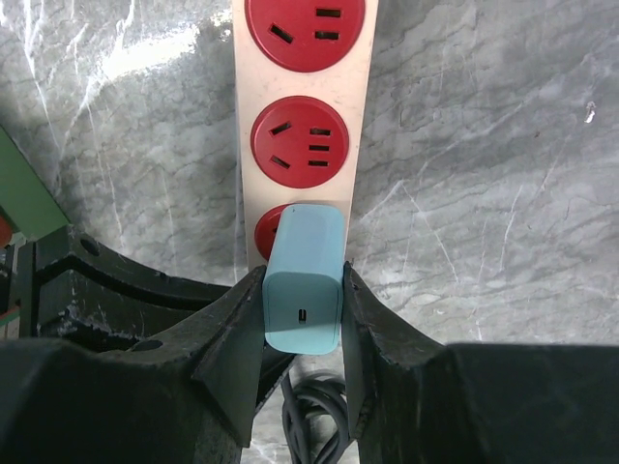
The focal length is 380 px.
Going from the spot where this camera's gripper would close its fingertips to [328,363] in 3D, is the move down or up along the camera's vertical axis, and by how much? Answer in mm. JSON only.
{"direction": "down", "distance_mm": 74}

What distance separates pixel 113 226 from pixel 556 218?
247 millimetres

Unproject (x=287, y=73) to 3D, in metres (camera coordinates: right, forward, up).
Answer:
(-0.010, 0.132, 0.054)

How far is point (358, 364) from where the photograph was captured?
88 millimetres

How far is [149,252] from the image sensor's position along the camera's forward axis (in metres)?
0.237

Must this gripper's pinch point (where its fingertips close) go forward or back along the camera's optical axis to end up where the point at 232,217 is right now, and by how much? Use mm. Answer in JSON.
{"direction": "forward", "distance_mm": 65}

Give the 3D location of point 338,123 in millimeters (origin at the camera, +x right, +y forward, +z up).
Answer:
(8, 138, 39)

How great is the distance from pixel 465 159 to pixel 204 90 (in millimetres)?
128

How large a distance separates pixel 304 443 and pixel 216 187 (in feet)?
0.663

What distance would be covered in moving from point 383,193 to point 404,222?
2.0cm

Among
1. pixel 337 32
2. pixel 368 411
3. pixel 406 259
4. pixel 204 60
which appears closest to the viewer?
pixel 368 411

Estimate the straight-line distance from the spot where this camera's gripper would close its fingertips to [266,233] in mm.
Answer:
29

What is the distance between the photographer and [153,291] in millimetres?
135

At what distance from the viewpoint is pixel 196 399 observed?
6.9 cm

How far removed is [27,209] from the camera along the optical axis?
0.208 meters

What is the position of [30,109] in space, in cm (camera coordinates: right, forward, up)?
(-15.2, 20.0, 6.4)

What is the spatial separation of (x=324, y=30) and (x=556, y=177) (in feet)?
0.422

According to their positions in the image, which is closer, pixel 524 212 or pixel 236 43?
pixel 236 43

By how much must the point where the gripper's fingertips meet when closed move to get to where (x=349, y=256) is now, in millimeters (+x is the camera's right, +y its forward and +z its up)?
(24, 67, 3)

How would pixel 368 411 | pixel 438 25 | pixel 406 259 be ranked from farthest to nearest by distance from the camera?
pixel 406 259 > pixel 438 25 > pixel 368 411

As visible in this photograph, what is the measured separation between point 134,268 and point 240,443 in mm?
73

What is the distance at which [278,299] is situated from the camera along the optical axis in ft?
0.426

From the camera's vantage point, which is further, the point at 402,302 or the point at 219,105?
the point at 402,302

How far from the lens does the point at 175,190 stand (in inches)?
8.33

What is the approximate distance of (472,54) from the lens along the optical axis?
0.514ft

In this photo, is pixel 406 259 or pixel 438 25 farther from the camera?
pixel 406 259

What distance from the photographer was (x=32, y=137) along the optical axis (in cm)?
20.9
